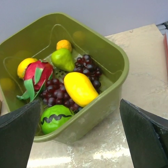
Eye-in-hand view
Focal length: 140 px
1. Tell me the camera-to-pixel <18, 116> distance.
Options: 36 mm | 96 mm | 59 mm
96 mm
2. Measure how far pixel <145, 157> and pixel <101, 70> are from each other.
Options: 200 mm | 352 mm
352 mm
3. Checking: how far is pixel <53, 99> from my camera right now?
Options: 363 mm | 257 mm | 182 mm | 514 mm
363 mm
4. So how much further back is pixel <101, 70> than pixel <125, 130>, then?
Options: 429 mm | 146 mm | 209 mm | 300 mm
300 mm
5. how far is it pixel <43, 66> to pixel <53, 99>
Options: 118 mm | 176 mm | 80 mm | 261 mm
118 mm
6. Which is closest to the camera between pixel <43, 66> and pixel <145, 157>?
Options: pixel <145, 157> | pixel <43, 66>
pixel <145, 157>
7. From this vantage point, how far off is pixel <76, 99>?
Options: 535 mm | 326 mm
326 mm
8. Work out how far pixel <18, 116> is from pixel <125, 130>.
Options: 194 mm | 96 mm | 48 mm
96 mm
